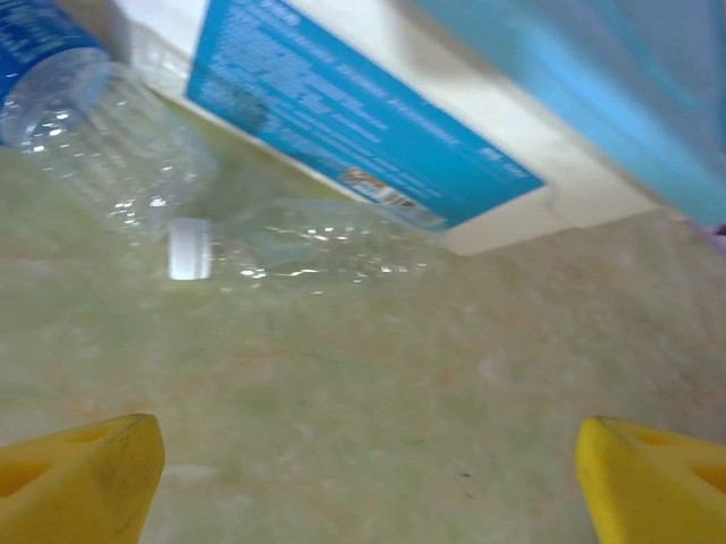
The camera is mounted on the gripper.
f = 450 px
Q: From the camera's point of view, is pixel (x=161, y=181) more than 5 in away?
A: Yes
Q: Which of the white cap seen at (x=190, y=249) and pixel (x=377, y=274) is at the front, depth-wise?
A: The white cap seen at (x=190, y=249)
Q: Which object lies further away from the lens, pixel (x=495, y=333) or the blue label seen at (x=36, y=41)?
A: Pixel (x=495, y=333)
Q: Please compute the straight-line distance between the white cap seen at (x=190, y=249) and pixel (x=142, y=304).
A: 4.1 cm
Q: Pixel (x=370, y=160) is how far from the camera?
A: 25.6 cm
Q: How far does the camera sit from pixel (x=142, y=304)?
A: 23.0 cm
